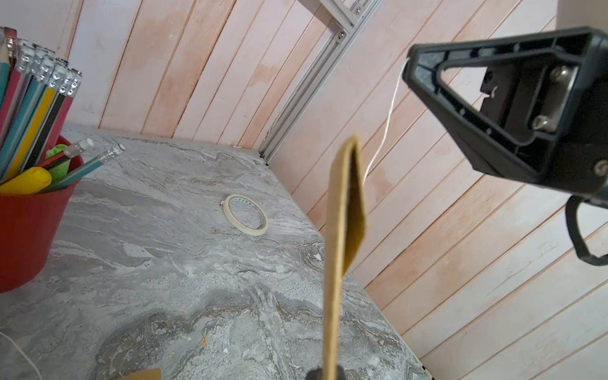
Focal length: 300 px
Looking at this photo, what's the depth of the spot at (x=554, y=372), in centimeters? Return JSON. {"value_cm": 56}
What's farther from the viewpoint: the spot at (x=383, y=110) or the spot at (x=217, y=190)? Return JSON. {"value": "spot at (x=383, y=110)"}
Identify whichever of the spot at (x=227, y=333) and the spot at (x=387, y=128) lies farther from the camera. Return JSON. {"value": "spot at (x=387, y=128)"}
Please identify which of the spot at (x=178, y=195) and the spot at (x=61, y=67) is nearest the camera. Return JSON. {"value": "spot at (x=61, y=67)"}
